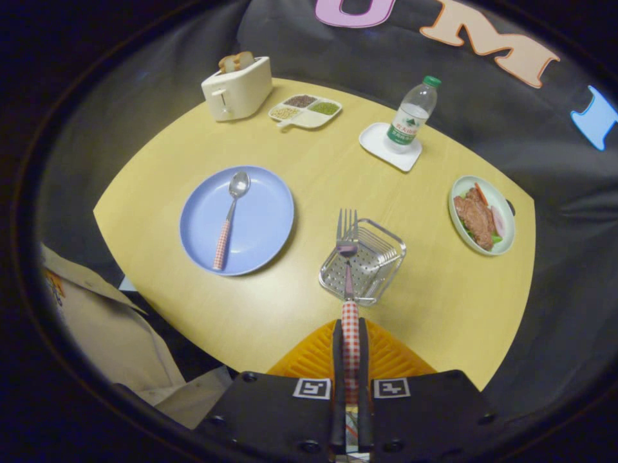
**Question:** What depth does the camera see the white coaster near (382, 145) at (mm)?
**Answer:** 429

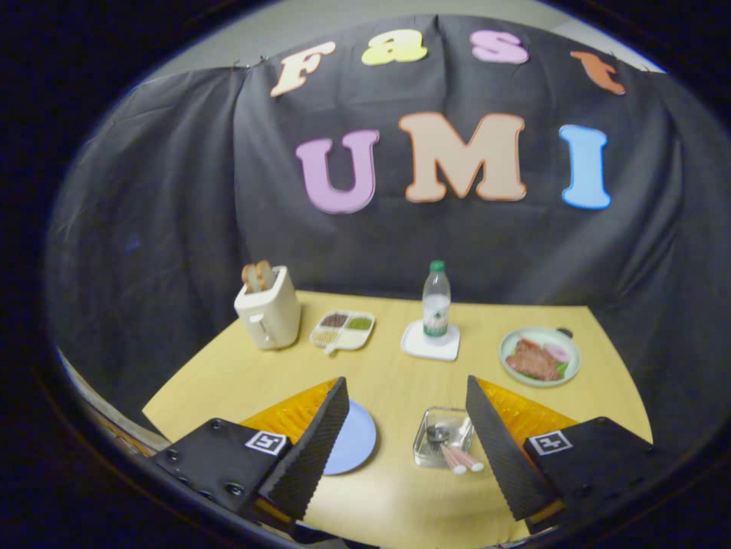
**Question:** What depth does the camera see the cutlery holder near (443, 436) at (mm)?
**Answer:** 311

